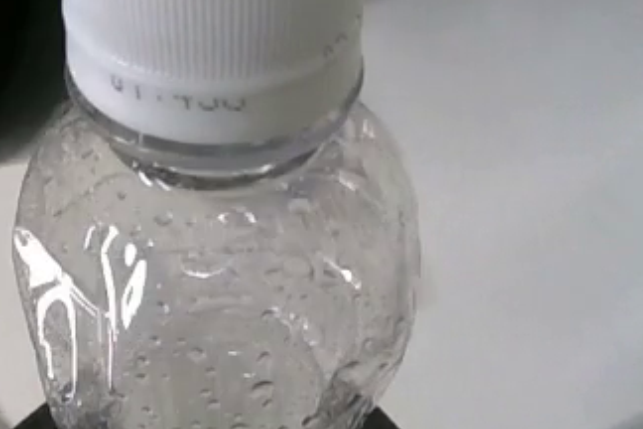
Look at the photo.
Q: Am I, at my fingertips, closer than 80 mm to the bottle?
(a) No (b) Yes
A: (b)
